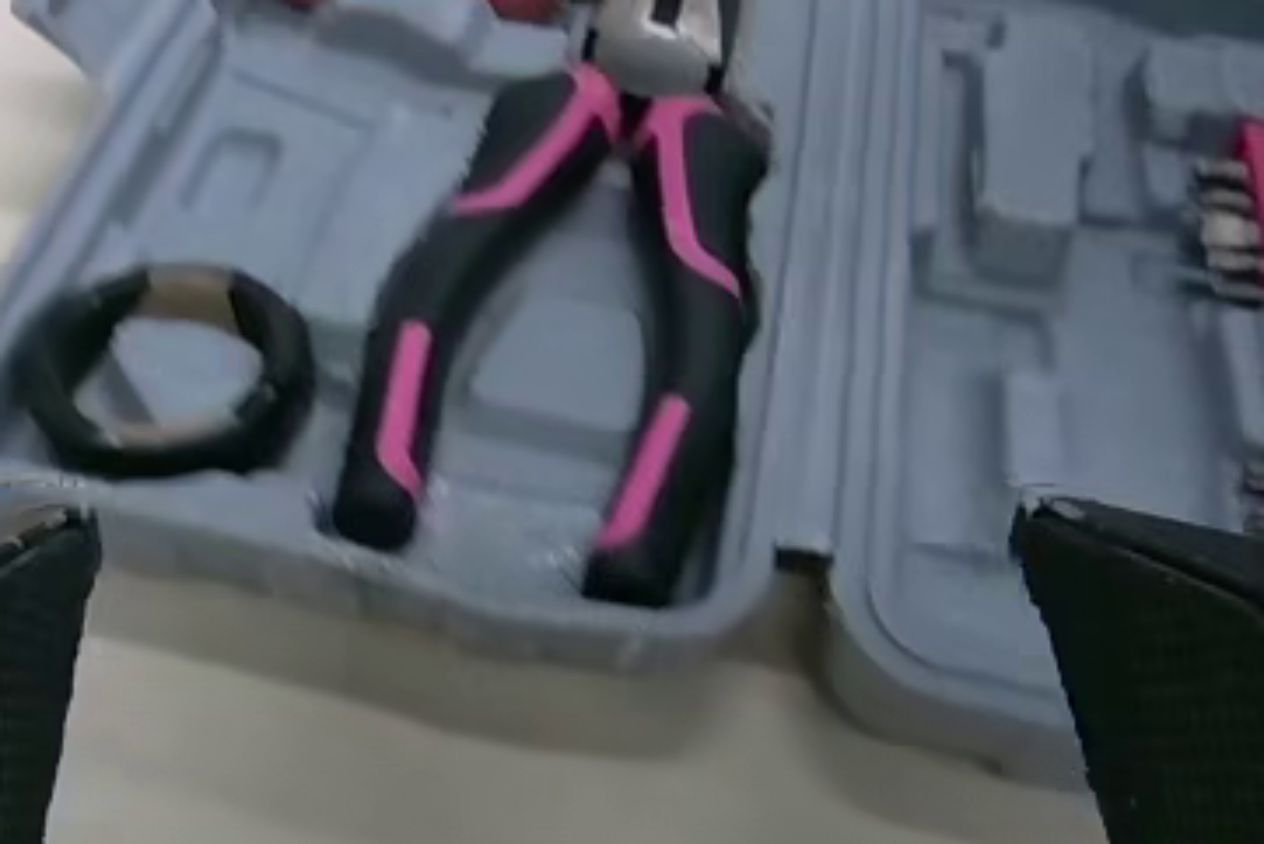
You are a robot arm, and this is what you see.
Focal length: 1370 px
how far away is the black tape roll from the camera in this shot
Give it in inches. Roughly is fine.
8

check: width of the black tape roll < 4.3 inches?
Yep

